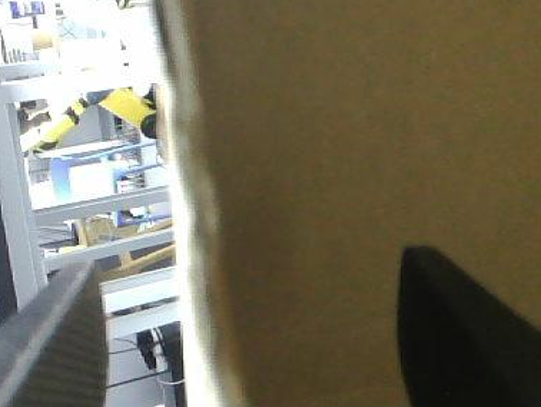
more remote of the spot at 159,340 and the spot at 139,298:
The spot at 159,340
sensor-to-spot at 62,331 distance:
9.6 cm
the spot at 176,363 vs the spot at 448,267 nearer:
The spot at 448,267
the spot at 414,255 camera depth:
11.5 cm
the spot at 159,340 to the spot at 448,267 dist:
206.9 cm
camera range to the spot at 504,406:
8.1 cm
